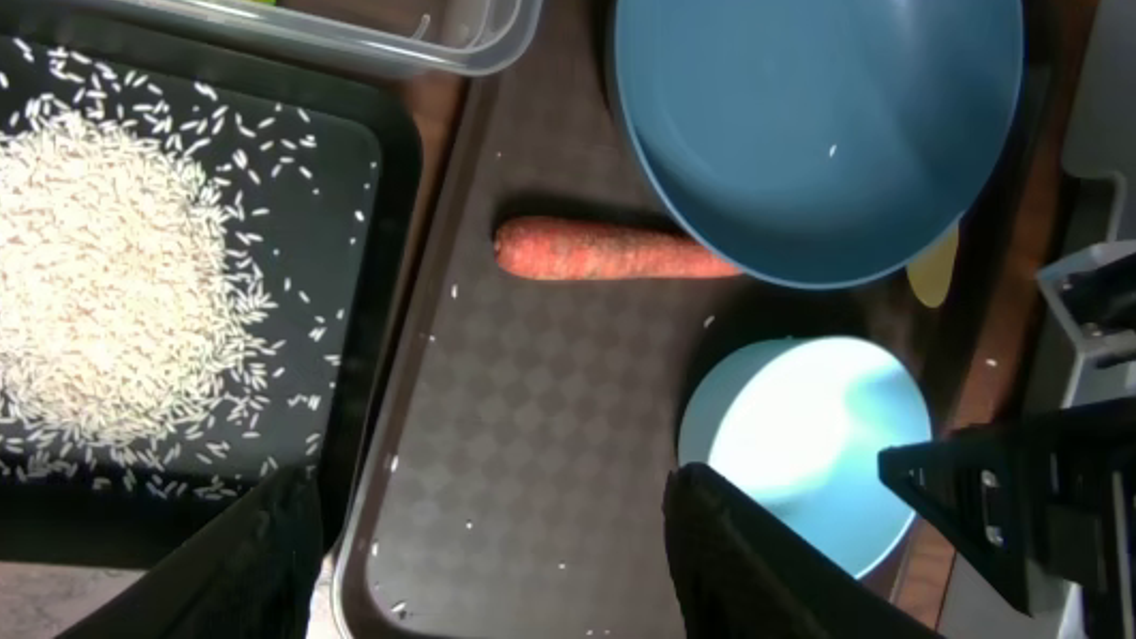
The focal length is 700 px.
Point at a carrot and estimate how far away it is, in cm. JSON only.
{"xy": [550, 251], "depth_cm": 28.8}
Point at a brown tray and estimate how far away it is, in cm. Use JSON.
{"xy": [503, 533], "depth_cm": 32.4}
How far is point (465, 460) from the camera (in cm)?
31.5
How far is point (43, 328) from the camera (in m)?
0.265
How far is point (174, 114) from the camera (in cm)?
26.9
